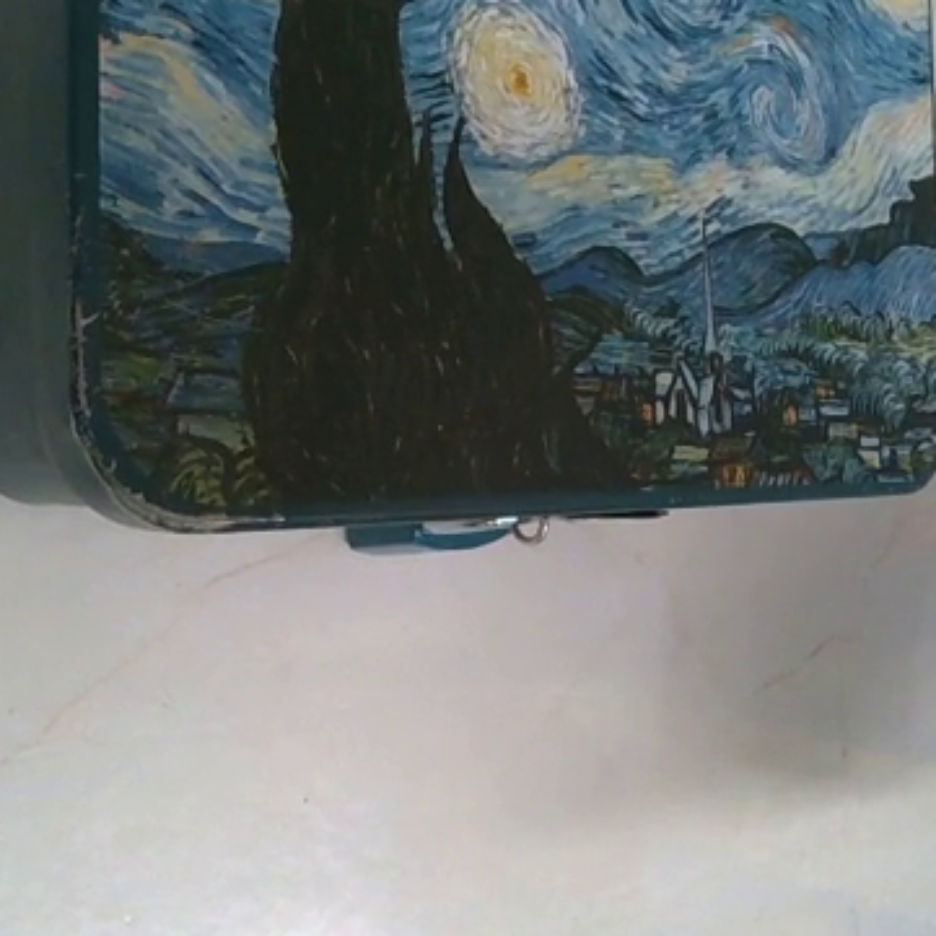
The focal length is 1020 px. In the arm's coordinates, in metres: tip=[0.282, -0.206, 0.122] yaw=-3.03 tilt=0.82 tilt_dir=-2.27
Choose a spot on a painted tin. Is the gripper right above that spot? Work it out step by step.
Painted tin: pixel (496, 162)
Going straight down, the gripper lands at: (91, 687)
Offset right in the image ≈ 0.030 m
Offset up in the image ≈ 0.077 m
Image right, in the arm's axes = (cos(yaw), sin(yaw)) = (cos(-3.03), sin(-3.03)) = (-0.994, -0.111)
Image up, in the arm's axes = (-sin(yaw), cos(yaw)) = (0.111, -0.994)
Move = offset right × image right + offset up × image up = 0.030 × (-0.994, -0.111) + 0.077 × (0.111, -0.994) = (-0.021, -0.080) m
Goal = tip + move = (0.282, -0.206) + (-0.021, -0.080) = (0.261, -0.286) m
Distance to move = √((-0.021)² + (-0.080)²) = 0.083 m
Lined up (within 0.02 m)? 0.083 ≥ 0.02, so no
